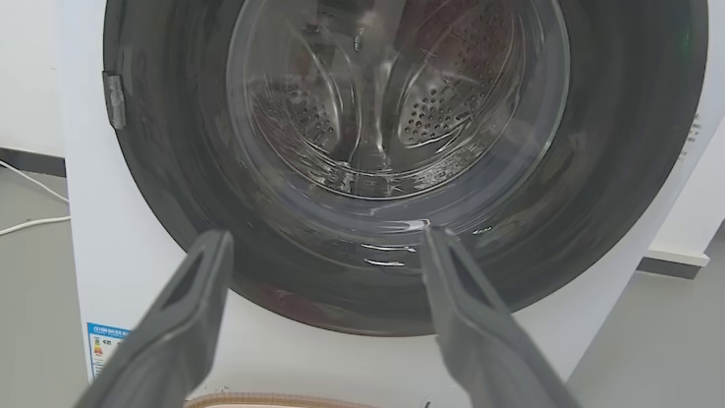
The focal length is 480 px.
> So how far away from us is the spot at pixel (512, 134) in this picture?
48.6 centimeters
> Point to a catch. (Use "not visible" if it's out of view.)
(113, 99)
